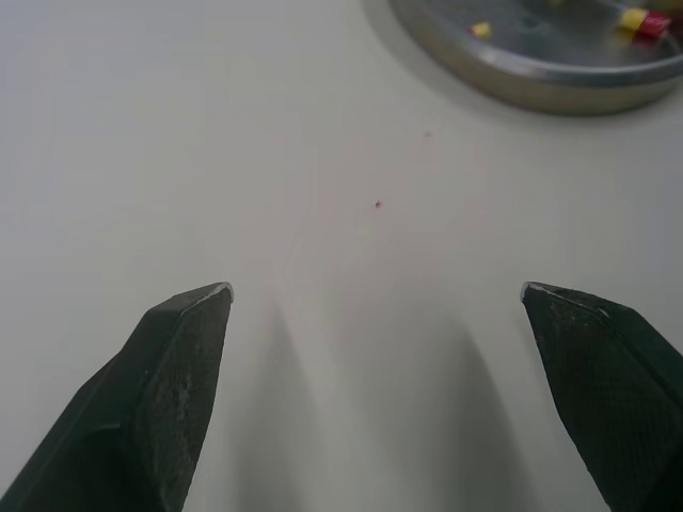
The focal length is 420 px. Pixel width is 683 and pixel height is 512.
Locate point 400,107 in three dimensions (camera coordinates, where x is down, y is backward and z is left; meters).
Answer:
(-0.061, -0.173, -0.023)

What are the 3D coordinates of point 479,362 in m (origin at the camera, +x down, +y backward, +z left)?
(0.030, -0.118, -0.038)

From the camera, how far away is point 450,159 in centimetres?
15.7

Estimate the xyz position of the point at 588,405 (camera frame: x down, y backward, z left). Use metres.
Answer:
(0.027, -0.076, -0.044)

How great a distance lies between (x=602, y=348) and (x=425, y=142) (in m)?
0.109

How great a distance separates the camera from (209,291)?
9.2 centimetres

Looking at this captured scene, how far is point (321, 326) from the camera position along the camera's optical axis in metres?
0.127

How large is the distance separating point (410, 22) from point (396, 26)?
0.047 ft

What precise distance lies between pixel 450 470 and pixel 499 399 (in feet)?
0.075

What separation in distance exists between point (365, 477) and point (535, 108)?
0.487 feet

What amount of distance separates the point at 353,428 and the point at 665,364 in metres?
0.073

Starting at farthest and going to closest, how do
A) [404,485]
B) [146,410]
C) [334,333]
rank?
1. [334,333]
2. [404,485]
3. [146,410]

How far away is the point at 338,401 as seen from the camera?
11.5 cm

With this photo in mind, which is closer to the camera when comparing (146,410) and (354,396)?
(146,410)

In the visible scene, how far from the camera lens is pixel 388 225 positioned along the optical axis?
144 mm

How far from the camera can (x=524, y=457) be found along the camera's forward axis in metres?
0.106

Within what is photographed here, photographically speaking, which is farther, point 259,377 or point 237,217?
point 237,217

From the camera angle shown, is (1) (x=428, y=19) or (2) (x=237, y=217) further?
(1) (x=428, y=19)

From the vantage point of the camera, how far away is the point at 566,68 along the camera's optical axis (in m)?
0.147

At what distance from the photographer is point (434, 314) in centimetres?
12.6

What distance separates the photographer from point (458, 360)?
0.390 feet

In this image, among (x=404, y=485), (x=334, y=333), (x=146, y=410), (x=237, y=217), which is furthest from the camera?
(x=237, y=217)

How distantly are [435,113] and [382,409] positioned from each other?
4.62 inches
